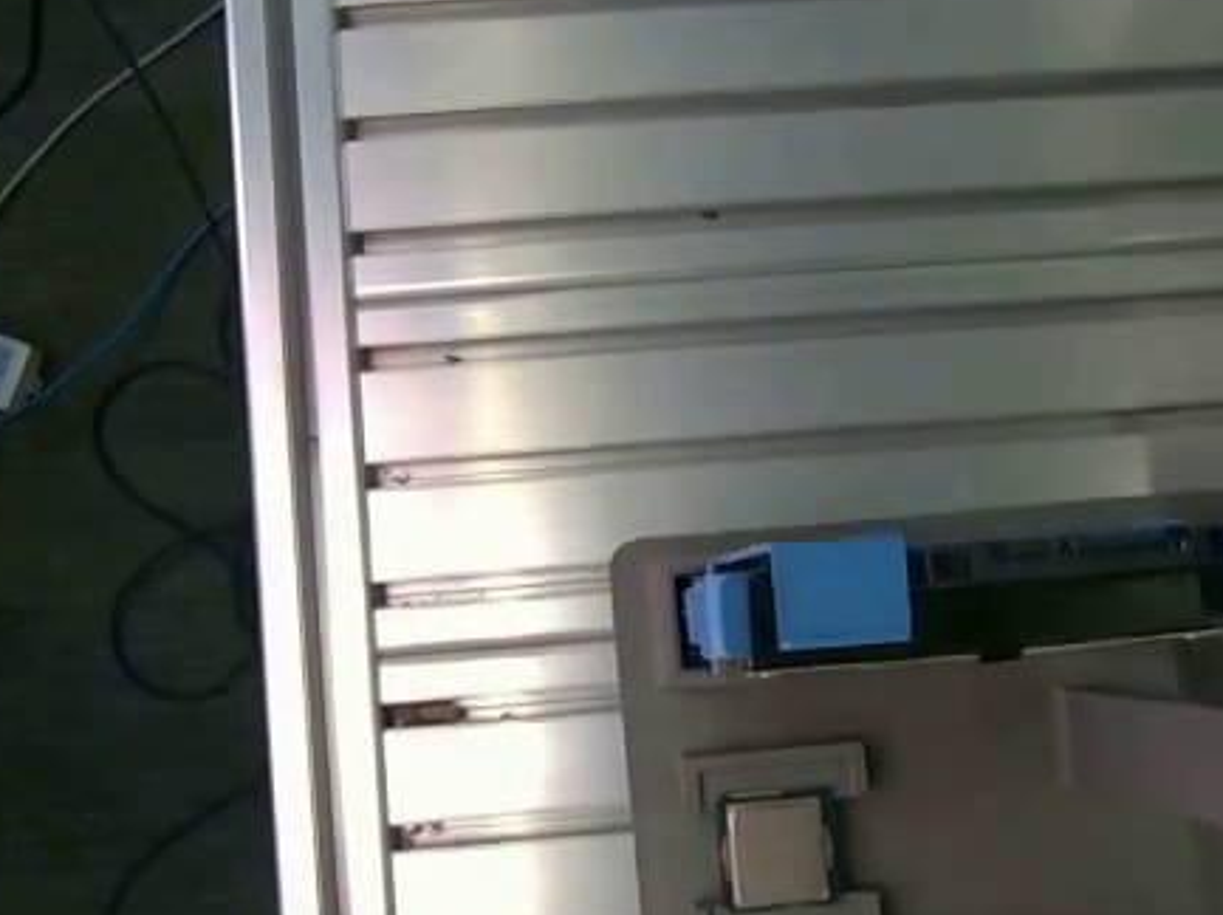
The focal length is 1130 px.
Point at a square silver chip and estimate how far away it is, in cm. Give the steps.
Location: (778, 840)
Edge pixels: (772, 796), (781, 906)
Span in the image = √((781 - 772)² + (906 - 796)²) = 110 px
True span ≈ 3.4 cm
Depth = focal length × true span / span in the image = 1130 × 3.4 / 110 = 34.9 cm
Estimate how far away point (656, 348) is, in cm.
38.2
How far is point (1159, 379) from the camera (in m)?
0.385
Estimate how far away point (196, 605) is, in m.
1.198
